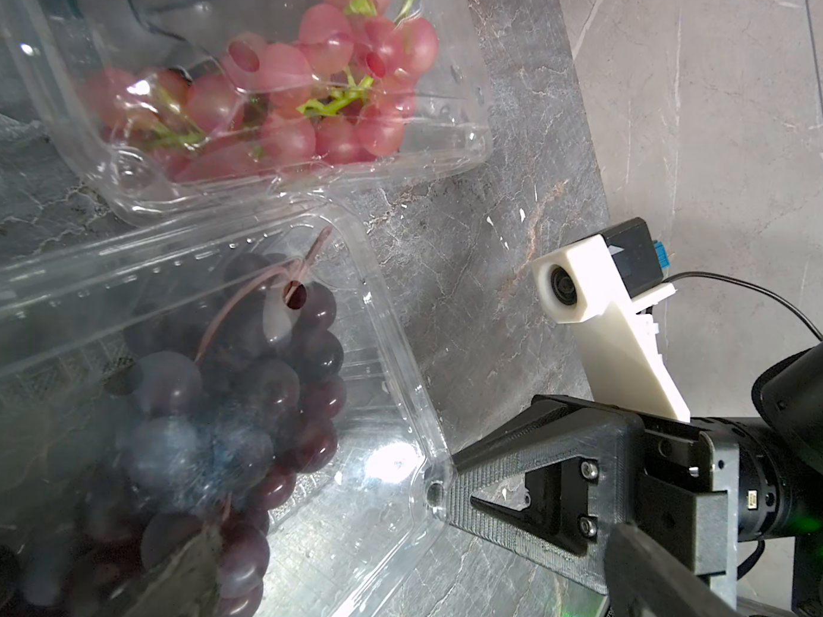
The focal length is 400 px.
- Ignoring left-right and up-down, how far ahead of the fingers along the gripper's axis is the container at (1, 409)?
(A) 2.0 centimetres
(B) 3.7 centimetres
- B
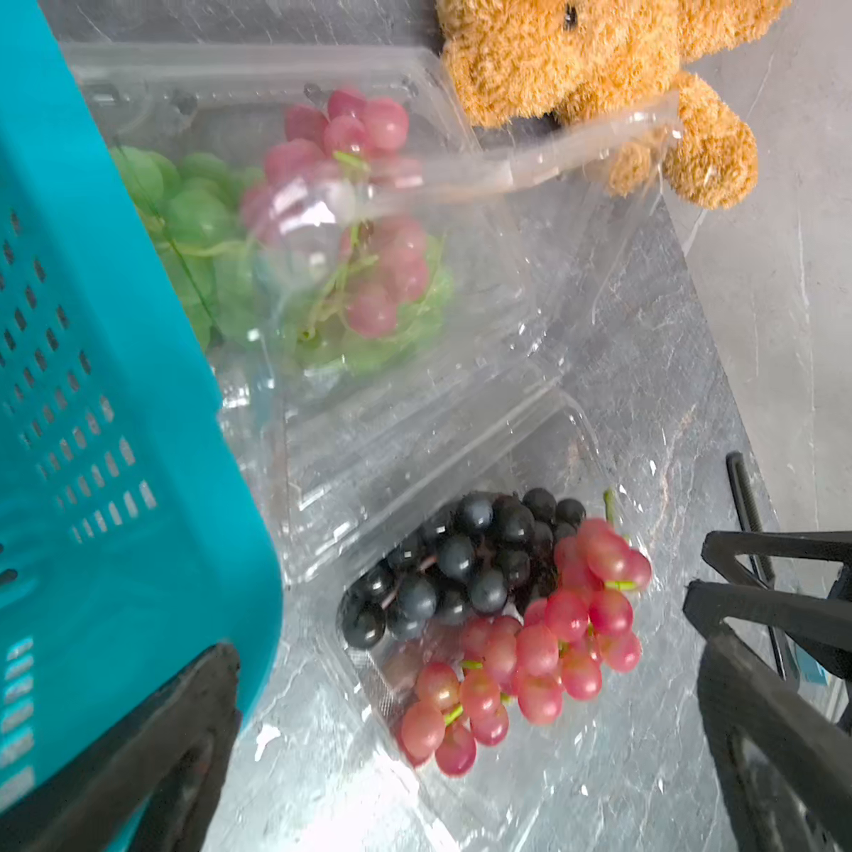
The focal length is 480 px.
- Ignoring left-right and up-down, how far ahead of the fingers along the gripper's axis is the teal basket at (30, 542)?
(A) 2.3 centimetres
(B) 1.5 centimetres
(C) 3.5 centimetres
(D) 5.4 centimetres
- D
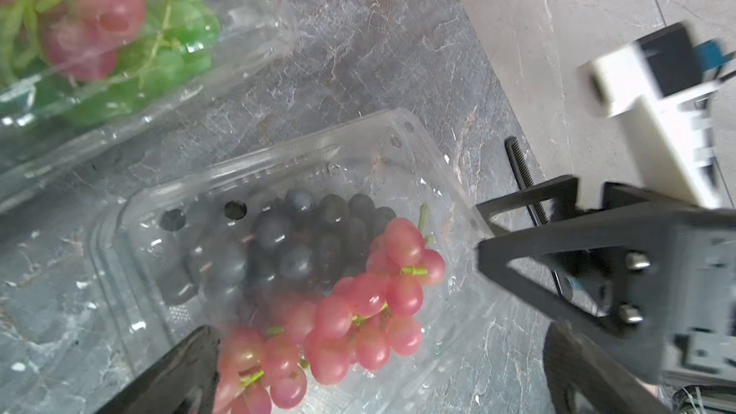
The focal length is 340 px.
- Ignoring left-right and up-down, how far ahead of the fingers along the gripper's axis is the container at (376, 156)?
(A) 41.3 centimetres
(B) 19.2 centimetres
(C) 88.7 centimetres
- B
